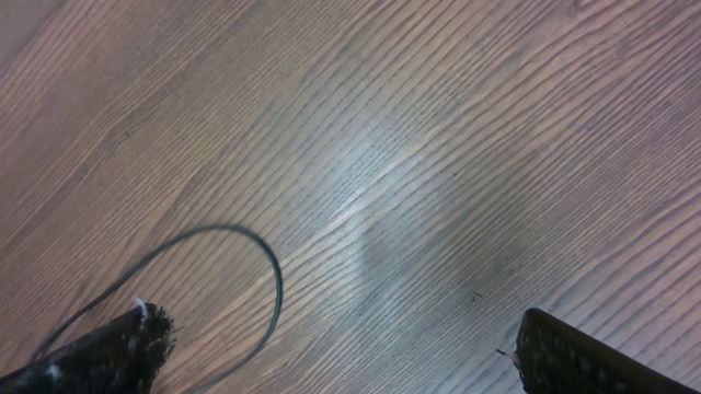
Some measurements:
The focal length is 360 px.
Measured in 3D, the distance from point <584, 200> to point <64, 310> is 19.9 inches.
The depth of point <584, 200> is 11.1 inches.
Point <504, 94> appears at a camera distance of 11.7 inches.
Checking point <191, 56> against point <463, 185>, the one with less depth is point <463, 185>.
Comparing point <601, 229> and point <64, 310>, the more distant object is point <64, 310>.
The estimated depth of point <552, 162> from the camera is 11.3 inches.
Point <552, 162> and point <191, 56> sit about 13.7 inches from each other.
